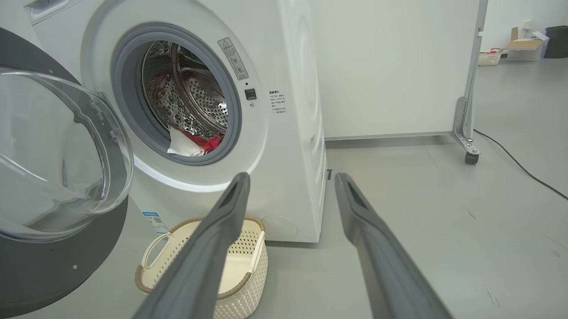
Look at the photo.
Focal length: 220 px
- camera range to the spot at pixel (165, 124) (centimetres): 57.0
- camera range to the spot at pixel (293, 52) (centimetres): 36.4
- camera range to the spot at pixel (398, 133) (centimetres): 88.0
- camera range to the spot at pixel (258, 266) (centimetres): 42.2
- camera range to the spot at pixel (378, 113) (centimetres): 86.6
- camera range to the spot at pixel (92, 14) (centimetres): 37.1
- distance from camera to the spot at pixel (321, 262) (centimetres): 51.1
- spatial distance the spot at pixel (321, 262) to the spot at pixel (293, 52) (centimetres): 45.1
